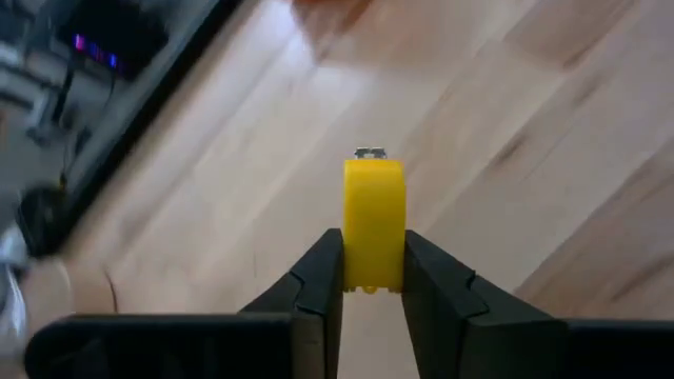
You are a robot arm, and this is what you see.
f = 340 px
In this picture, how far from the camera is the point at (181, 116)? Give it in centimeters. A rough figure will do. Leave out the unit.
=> 31
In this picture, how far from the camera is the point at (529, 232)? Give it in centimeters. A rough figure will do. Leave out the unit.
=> 14
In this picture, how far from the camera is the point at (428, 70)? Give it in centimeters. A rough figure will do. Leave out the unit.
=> 19
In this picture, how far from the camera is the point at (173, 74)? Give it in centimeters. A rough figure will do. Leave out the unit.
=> 32
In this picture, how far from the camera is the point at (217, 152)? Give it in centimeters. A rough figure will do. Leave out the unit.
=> 27
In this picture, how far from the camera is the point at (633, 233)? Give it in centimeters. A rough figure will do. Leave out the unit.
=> 12
